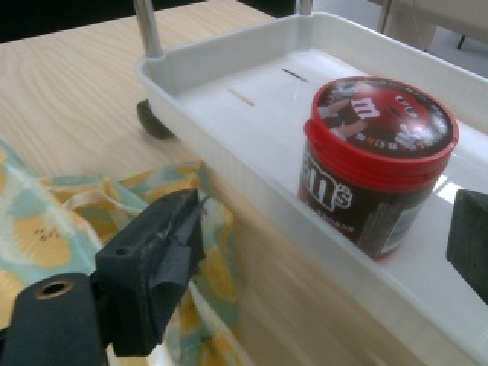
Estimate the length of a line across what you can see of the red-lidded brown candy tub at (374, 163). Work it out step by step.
Actual size ≈ 5.9 cm
Edges: (308, 119), (427, 193)
Size in the image = √((427 - 308)² + (193 - 119)²) = 140 px
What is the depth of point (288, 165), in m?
0.230
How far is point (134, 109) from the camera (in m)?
0.326
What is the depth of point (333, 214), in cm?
15.2
